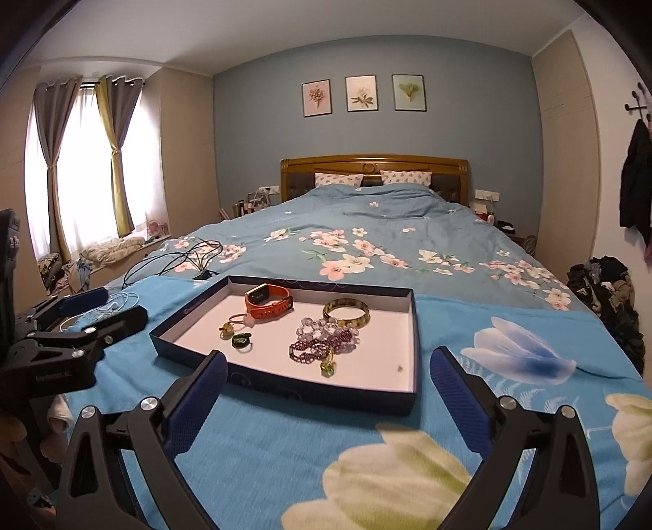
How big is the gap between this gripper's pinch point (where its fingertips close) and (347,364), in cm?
12.8

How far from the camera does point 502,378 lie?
0.648 ft

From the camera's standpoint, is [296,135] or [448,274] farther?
[296,135]

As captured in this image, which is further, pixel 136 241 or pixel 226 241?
pixel 136 241

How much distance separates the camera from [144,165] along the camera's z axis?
1892mm

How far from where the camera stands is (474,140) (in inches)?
67.21

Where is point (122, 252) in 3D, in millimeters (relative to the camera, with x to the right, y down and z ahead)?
(-1773, -255, 1624)

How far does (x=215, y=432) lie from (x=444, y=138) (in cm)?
244.7

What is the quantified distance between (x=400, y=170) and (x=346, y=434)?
2.188m

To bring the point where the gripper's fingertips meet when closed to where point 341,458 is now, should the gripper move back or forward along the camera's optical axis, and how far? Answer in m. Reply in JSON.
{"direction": "forward", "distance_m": 0.022}

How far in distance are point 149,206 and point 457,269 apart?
2816mm

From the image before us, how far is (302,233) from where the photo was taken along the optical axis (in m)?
0.874

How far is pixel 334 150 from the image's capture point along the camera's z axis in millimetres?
2160

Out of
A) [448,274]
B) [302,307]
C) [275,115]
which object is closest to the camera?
[302,307]

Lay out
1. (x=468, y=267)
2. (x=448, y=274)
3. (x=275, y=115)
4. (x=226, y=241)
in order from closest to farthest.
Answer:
(x=448, y=274)
(x=468, y=267)
(x=226, y=241)
(x=275, y=115)

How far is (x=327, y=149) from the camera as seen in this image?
85.64 inches

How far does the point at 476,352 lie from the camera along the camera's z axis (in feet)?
0.785

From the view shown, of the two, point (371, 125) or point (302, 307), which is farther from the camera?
point (371, 125)

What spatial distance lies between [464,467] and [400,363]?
0.130m

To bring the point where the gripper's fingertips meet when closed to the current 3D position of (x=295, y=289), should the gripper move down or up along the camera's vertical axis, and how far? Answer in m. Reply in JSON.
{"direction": "up", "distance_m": 0.026}

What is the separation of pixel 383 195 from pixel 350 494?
1.917 metres

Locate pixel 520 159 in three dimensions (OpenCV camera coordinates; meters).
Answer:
(1.802, -1.149, 1.599)

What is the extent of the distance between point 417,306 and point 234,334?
0.247m

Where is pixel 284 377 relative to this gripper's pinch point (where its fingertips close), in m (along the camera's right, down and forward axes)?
(-0.036, 0.042, 0.064)

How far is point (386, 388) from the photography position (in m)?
0.213

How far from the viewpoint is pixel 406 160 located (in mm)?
1938

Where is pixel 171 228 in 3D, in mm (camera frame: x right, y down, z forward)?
(-1593, -550, 2159)
